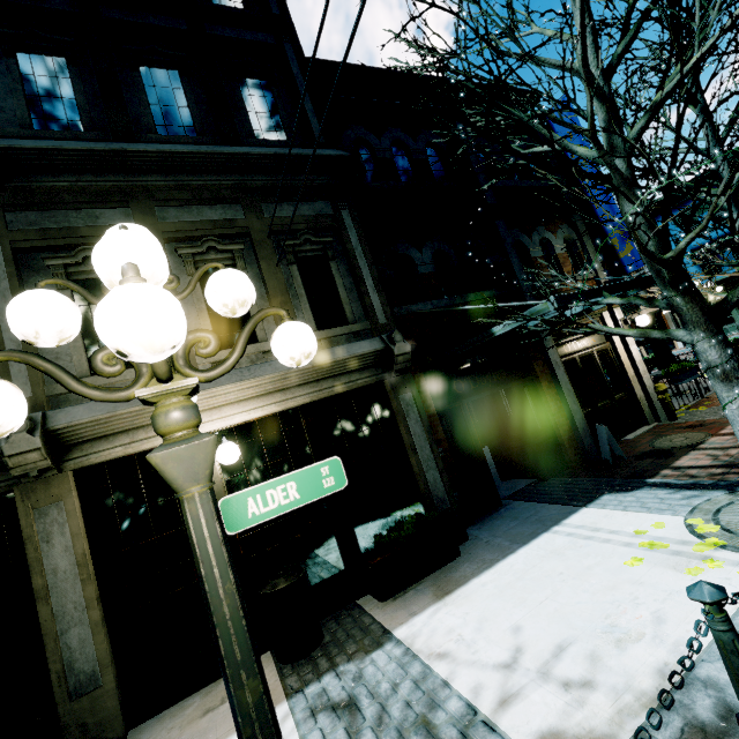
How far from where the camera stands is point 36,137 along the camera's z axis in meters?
5.28

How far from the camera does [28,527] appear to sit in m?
4.14

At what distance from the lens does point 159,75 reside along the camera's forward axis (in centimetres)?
635

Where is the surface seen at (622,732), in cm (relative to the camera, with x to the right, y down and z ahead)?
(166, 238, 242)

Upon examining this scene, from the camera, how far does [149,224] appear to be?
5.47m

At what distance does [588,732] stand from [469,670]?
110 cm

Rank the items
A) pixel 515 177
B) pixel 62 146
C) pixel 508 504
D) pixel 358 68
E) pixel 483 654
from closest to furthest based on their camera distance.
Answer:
pixel 483 654 → pixel 62 146 → pixel 508 504 → pixel 358 68 → pixel 515 177

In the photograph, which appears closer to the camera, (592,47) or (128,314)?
(128,314)

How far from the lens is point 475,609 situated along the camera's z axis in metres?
4.27

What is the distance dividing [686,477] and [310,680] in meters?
6.25

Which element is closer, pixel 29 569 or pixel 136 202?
pixel 29 569

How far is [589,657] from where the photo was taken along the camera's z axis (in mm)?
3088

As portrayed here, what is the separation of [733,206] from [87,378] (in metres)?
12.0

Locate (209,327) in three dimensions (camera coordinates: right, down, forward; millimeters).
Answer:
(-2426, -639, 5605)

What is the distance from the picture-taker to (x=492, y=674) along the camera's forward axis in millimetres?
3244

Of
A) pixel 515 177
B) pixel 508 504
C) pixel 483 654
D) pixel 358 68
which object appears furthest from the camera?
pixel 515 177

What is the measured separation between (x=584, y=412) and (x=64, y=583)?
10007mm

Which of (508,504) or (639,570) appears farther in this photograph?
(508,504)

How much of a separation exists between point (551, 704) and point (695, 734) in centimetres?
86

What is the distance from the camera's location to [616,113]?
4484 millimetres

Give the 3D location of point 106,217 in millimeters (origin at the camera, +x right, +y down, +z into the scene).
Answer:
(-3788, -2190, 5328)

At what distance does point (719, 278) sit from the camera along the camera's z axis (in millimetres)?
25578

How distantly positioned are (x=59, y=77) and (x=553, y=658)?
978 centimetres
